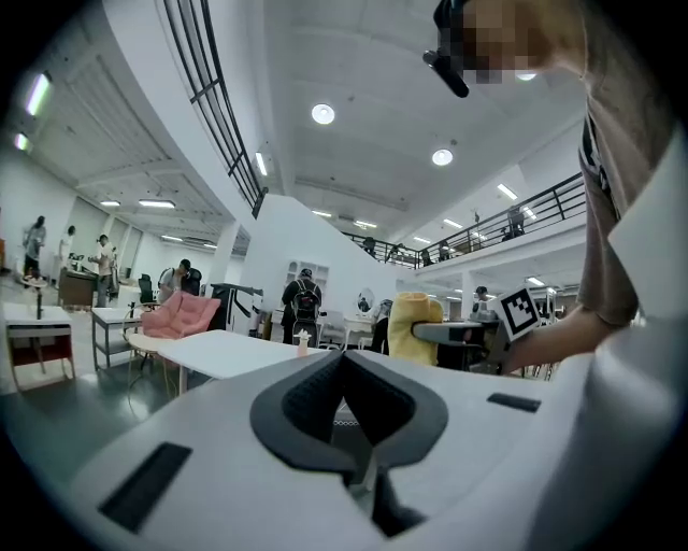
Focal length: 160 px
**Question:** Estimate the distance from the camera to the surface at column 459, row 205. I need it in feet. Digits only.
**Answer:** 17.0

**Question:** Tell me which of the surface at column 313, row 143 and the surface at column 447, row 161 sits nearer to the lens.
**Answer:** surface at column 447, row 161

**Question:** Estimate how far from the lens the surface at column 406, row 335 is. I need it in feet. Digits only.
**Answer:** 0.8

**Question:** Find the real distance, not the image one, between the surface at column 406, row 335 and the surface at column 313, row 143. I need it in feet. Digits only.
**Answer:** 20.7

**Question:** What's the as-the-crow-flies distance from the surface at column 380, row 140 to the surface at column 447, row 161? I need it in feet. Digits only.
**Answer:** 7.1

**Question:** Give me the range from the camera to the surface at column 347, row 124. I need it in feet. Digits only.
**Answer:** 12.1

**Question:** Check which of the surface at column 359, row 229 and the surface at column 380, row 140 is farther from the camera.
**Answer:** surface at column 359, row 229

